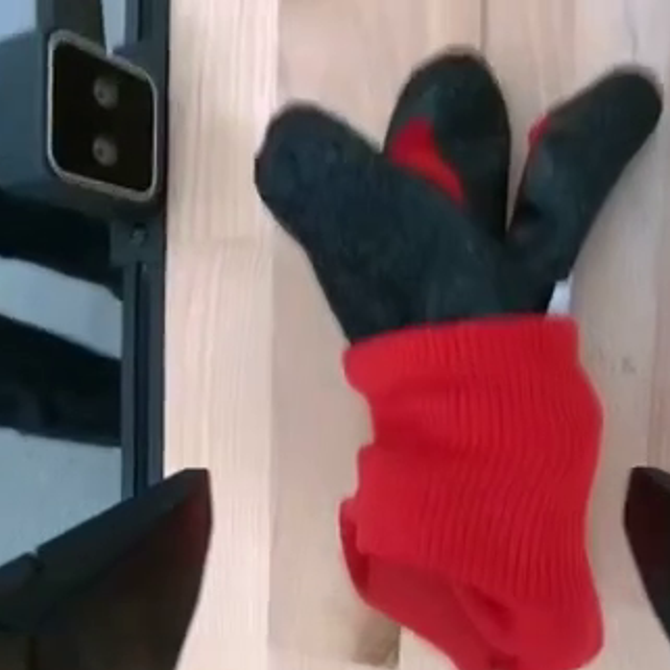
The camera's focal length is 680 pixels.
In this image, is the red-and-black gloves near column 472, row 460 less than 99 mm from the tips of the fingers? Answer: yes
